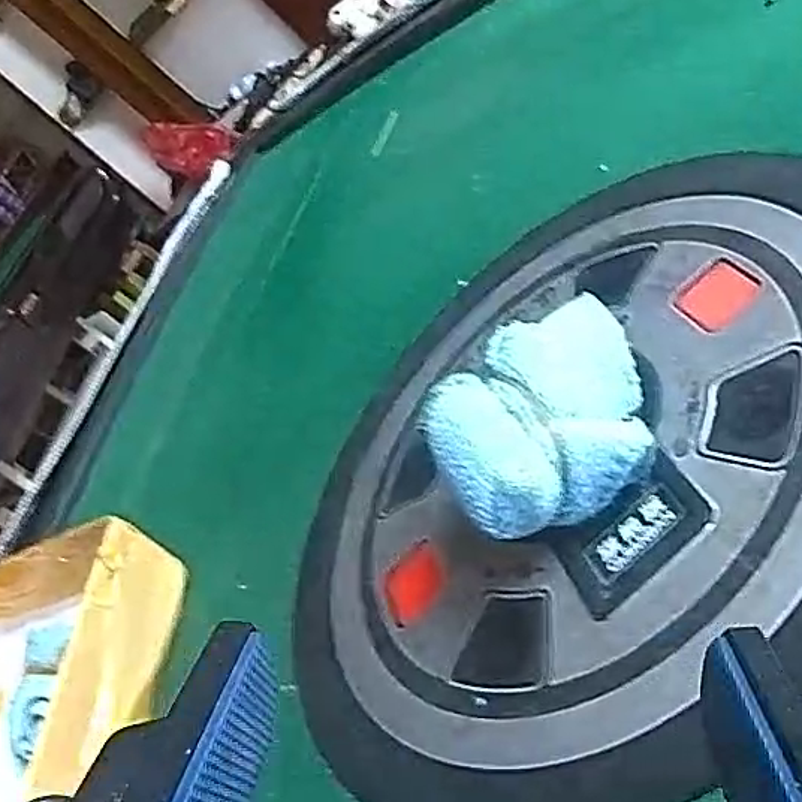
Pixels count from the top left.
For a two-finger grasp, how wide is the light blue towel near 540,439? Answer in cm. I'd put it at 5.3 centimetres.
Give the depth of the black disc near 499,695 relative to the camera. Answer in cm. That's 22.3 centimetres.
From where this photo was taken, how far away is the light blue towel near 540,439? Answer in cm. Its depth is about 21.7 centimetres.
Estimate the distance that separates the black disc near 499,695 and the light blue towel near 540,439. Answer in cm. I get 6.5 centimetres.
